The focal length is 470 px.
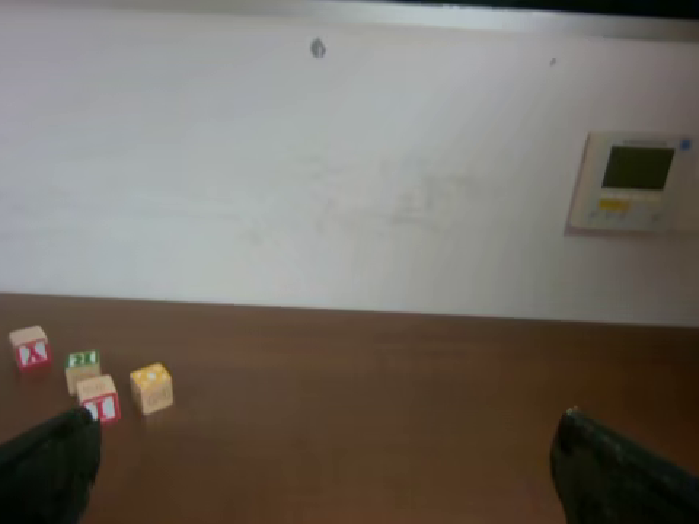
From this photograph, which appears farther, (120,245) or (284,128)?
(120,245)

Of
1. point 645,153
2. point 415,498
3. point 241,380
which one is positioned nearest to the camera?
point 415,498

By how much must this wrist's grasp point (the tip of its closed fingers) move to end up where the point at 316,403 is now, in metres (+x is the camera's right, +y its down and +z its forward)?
(-0.028, 0.106, 0.374)

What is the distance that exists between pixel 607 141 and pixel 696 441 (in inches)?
13.83

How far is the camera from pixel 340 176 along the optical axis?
60.8 cm

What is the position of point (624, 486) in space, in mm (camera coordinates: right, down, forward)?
(43, 35, 75)

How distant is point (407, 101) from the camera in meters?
0.581

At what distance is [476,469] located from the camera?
1.336 feet

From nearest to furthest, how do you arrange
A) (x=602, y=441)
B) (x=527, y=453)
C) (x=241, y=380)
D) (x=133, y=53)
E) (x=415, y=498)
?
(x=602, y=441)
(x=415, y=498)
(x=527, y=453)
(x=241, y=380)
(x=133, y=53)

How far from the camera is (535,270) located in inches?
26.35

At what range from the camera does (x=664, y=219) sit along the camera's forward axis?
64.9 centimetres

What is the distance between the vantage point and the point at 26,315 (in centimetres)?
58.2

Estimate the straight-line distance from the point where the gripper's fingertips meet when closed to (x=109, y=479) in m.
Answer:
0.347

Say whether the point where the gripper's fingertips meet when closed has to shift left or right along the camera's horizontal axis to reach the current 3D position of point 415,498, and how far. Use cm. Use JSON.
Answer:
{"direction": "right", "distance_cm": 5.7}

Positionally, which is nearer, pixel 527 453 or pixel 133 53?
pixel 527 453

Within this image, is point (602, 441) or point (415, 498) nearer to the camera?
point (602, 441)

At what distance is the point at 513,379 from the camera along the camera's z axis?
0.545 m

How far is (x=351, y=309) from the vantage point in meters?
0.675

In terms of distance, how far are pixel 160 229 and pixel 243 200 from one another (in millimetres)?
120

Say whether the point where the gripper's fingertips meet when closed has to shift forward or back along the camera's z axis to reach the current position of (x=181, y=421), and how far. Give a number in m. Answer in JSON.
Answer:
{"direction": "forward", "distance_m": 0.332}

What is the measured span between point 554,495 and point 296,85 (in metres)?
0.496

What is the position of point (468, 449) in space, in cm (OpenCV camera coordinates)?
(10.6, 16.8, 42.9)

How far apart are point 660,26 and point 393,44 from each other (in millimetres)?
308

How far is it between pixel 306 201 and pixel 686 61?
1.603 ft

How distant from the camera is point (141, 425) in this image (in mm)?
416

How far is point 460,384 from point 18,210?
1.967 feet

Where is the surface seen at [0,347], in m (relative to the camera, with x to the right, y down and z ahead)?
(-0.396, 0.097, 0.511)
